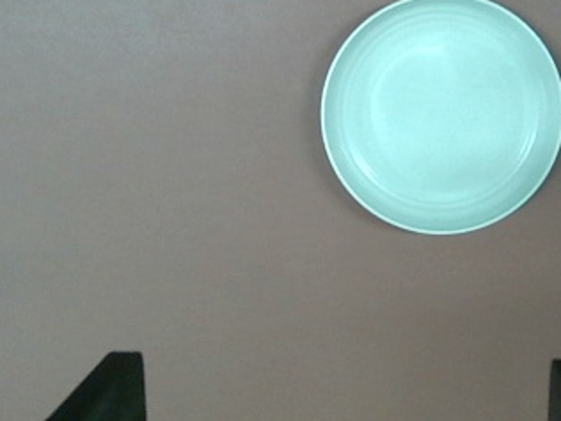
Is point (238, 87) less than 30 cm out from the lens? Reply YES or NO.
NO

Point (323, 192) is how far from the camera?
56.1 cm

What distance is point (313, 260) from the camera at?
57.4 cm

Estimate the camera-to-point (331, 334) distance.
58.7 cm

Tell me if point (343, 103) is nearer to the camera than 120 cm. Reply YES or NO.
YES

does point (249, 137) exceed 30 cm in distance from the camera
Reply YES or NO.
YES

